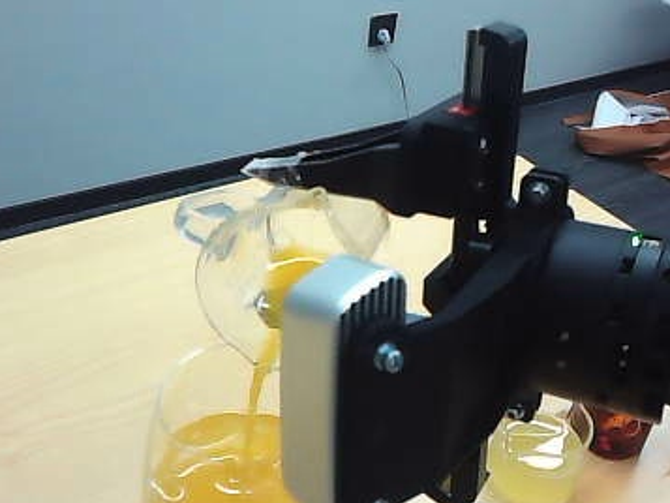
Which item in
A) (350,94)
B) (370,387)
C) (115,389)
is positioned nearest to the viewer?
(370,387)

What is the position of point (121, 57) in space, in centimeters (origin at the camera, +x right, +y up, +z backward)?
(-49.4, 45.1, -200.9)

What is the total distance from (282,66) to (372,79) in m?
0.33

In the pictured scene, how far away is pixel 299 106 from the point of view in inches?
94.42

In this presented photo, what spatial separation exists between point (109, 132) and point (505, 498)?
1.75m

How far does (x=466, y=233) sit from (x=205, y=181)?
2126mm

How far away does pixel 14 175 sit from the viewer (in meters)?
2.04

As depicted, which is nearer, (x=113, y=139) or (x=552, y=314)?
(x=552, y=314)

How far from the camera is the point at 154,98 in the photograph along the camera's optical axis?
212.9cm

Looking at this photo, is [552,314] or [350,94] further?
[350,94]

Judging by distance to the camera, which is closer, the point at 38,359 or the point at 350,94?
the point at 38,359

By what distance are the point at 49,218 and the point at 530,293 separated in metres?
2.06

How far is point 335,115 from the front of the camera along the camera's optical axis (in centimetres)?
249.8

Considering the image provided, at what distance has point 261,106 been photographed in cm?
232.4

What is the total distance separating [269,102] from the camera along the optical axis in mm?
2332

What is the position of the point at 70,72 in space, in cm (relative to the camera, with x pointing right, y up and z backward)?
(-59.4, 40.4, -196.3)

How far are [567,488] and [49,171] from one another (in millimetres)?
1786

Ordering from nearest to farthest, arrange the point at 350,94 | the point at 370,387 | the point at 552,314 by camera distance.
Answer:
the point at 370,387, the point at 552,314, the point at 350,94

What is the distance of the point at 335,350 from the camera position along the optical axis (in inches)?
7.16

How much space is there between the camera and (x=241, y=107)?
229.1 cm

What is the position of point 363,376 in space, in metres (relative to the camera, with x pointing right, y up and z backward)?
(0.006, -0.027, -0.186)

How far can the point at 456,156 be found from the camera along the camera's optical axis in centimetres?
26.2

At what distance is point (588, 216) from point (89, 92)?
146.8 cm
